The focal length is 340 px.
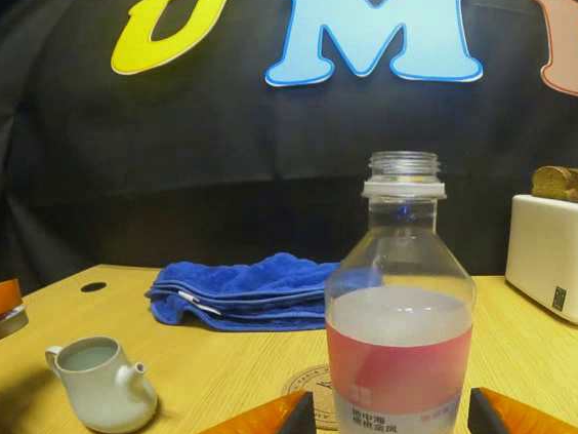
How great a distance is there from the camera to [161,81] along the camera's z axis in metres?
0.602

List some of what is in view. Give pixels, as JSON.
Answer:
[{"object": "open white teapot", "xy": [100, 383]}]

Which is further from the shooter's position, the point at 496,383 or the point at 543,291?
the point at 543,291

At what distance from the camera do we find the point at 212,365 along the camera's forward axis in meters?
0.293

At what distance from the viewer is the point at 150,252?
26.37 inches

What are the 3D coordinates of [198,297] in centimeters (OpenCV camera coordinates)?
(-12.3, 11.1, 40.9)

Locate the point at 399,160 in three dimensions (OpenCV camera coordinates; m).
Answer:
(0.038, -0.023, 0.110)

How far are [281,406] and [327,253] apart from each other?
1.421 feet

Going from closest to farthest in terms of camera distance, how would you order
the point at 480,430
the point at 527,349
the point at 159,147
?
the point at 480,430
the point at 527,349
the point at 159,147

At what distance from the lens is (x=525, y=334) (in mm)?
265

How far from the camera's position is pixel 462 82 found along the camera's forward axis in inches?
17.80

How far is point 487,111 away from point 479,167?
0.114 metres

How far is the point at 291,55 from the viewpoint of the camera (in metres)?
0.526

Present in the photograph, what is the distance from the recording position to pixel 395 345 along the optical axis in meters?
0.091

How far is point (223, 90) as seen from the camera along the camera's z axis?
56.9 centimetres

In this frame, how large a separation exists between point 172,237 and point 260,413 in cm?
57.7

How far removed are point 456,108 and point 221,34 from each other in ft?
1.576

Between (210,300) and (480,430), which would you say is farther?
(210,300)
